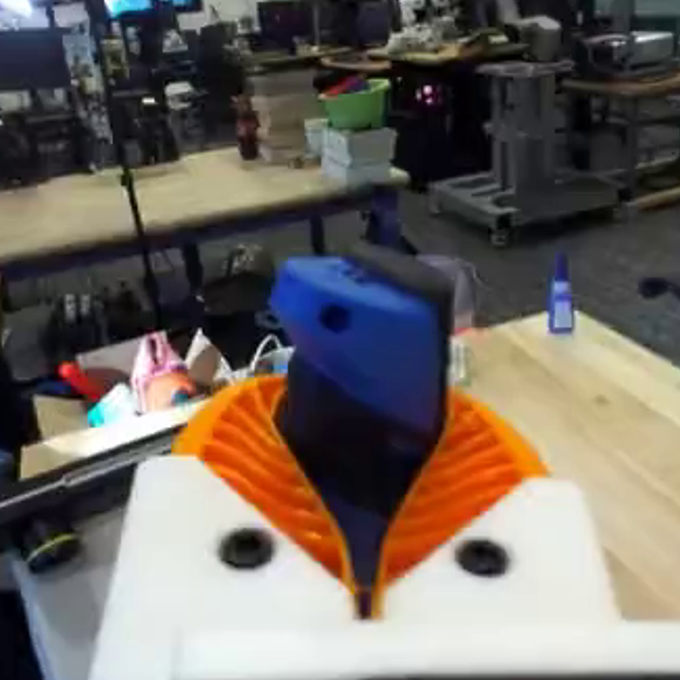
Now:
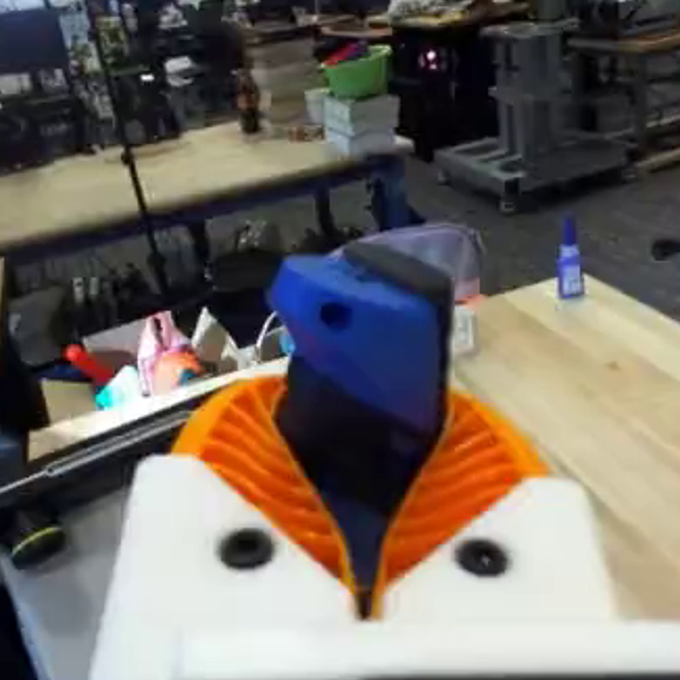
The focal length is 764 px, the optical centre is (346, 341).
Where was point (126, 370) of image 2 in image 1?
[119, 388]
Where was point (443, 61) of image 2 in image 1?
[439, 96]
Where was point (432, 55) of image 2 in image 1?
[429, 89]
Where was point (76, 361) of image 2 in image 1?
[69, 378]
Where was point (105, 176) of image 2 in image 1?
[102, 195]
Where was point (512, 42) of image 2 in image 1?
[507, 81]
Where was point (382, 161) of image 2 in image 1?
[377, 191]
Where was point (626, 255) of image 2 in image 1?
[615, 292]
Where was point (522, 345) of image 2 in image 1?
[512, 377]
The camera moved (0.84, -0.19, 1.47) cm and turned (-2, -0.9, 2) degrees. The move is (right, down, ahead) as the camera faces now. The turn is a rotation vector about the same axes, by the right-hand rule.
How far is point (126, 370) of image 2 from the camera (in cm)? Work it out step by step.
Match in image 1: (119, 388)
Lens distortion: small
With the camera's turn undone = (119, 388) rotated by (2, 0.9, -2) degrees = (134, 369)
Shift in x = 134 − 126 = 8 px, too small to triangulate
Depth by eye ≈ 111.7 cm
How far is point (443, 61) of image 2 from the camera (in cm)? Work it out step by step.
Match in image 1: (439, 96)
Lens distortion: small
With the camera's turn undone = (439, 96) rotated by (2, 0.9, -2) degrees = (443, 62)
Shift in y = 62 − 61 = 1 px, too small to triangulate
Depth by eye ≈ 460.8 cm
